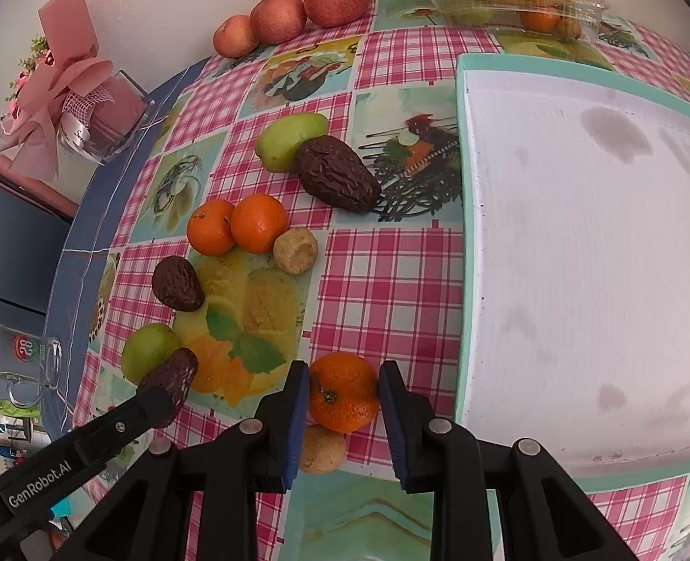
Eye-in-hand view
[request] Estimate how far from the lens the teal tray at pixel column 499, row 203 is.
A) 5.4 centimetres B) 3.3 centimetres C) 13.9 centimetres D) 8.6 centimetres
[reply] C) 13.9 centimetres
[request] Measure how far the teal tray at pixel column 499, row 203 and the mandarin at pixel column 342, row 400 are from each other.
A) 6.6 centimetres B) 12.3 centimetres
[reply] B) 12.3 centimetres
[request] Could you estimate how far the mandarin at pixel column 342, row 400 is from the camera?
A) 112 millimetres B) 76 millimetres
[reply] A) 112 millimetres
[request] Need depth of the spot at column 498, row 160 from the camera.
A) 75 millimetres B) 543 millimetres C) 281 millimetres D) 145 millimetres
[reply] D) 145 millimetres
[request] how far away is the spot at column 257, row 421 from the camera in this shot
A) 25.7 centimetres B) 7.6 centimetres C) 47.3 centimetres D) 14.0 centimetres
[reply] B) 7.6 centimetres
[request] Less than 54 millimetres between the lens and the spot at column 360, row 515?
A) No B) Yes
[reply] A) No
